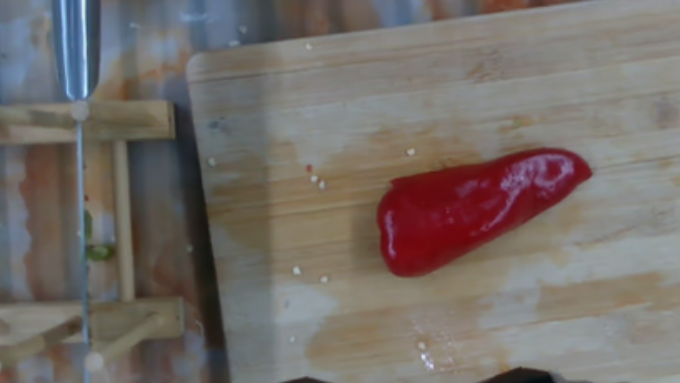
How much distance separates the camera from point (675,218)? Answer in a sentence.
The depth of point (675,218) is 16.4 in.

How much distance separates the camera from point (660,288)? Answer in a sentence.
The depth of point (660,288) is 16.5 in.

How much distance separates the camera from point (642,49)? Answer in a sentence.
The depth of point (642,49) is 16.4 in.

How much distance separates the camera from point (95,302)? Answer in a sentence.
The depth of point (95,302) is 18.1 in.

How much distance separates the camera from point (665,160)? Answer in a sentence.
The depth of point (665,160) is 16.4 in.

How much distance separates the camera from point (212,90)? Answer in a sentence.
The depth of point (212,90) is 17.3 in.

